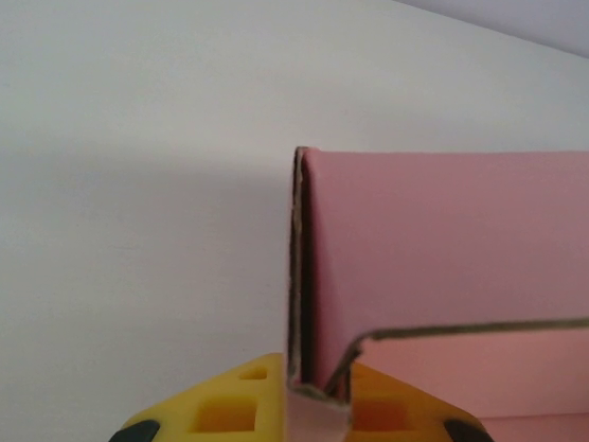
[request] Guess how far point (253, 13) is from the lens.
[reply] Approx. 37 centimeters
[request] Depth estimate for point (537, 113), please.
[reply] Approx. 43 centimeters
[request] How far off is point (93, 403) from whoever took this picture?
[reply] Approx. 18 centimeters
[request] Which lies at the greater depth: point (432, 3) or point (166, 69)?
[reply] Point (432, 3)
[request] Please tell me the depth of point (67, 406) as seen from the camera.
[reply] Approx. 18 centimeters
